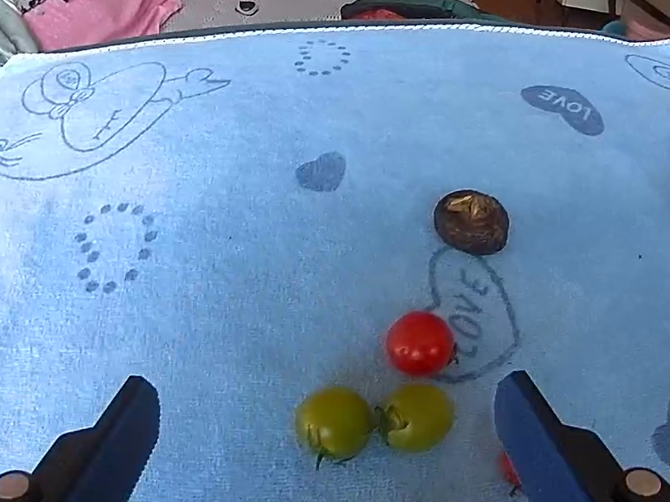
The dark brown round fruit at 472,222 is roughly 4 cm across.
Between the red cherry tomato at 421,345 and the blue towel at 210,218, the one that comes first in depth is the red cherry tomato.
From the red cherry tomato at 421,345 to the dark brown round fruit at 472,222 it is 8 cm.
